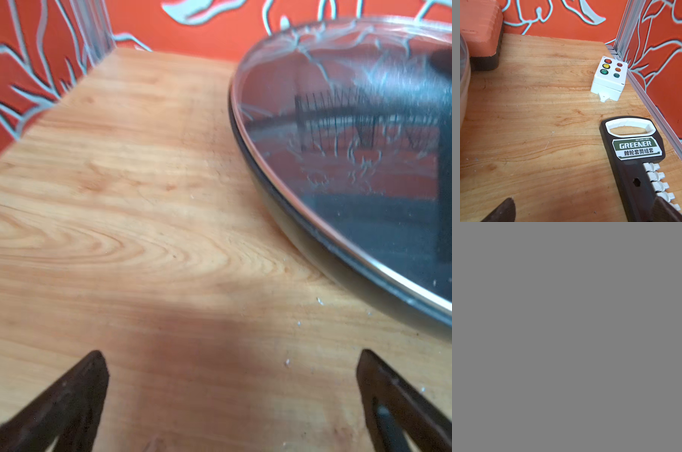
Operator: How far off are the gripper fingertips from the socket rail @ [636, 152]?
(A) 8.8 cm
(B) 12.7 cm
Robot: (B) 12.7 cm
